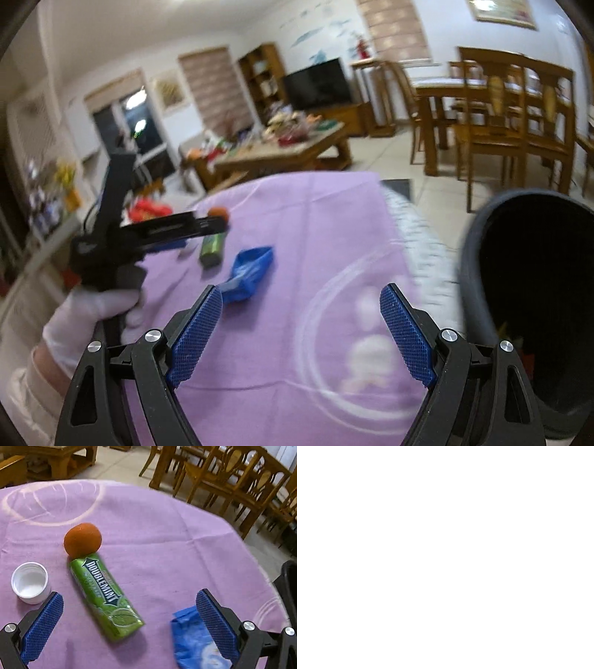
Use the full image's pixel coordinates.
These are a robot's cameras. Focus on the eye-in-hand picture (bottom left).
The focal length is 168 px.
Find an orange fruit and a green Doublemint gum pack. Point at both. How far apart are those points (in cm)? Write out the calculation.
Orange fruit: at (82, 539), depth ≈ 14.1 cm
Green Doublemint gum pack: at (105, 595), depth ≈ 12.6 cm
Difference in the image plane ≈ 4.9 cm
Depth difference = 14.1 - 12.6 = 1.5 cm
Total distance = √(difference in the image plane² + depth difference²) = √(4.9² + 1.5²) = 5.1 cm
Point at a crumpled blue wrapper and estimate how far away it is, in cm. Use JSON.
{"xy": [196, 650], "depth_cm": 12.5}
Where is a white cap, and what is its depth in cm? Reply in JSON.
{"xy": [30, 582], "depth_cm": 13.6}
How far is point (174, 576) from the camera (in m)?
0.177
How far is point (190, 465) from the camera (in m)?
1.476
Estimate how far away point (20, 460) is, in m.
0.661
